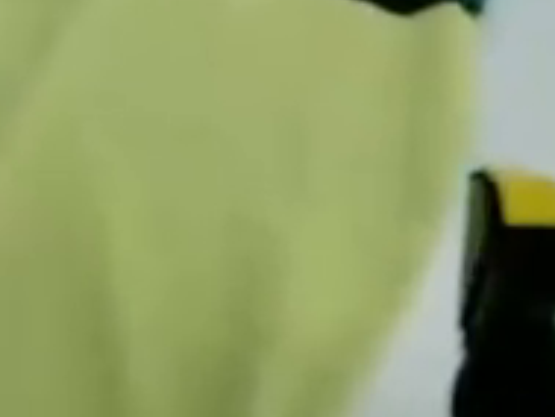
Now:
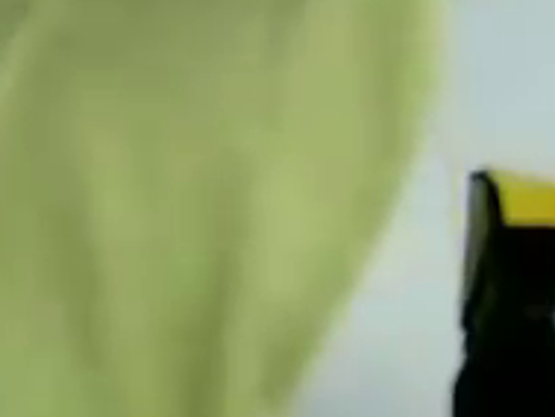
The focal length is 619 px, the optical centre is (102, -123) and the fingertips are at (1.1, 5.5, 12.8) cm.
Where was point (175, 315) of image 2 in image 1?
[200, 363]
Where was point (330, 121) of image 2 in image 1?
[357, 180]
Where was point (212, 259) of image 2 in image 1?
[238, 317]
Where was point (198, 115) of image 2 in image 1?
[222, 164]
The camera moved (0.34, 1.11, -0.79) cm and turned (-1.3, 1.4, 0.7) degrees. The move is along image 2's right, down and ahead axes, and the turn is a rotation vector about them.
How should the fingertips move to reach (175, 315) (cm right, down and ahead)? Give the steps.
In image 1: (200, 363)
Lens distortion: too large to triangulate
Depth by eye ~ 14.5 cm
Right of the camera ~ 2.1 cm
Down from the camera ~ 12.6 cm
From the fingertips = (right, down, depth) - fingertips = (2.1, 12.6, 14.5) - (1.1, 5.5, 12.8) = (1.0, 7.1, 1.7) cm
Would the fingertips close on that exact spot? no
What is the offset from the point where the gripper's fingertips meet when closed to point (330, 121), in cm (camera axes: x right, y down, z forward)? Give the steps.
In image 1: (357, 180)
Lens distortion: too large to triangulate
Depth by eye ~ 18.8 cm
Right of the camera ~ 7.7 cm
Down from the camera ~ 8.3 cm
From the fingertips = (right, down, depth) - fingertips = (7.7, 8.3, 18.8) - (1.1, 5.5, 12.8) = (6.6, 2.8, 6.0) cm
Would the fingertips close on that exact spot? no
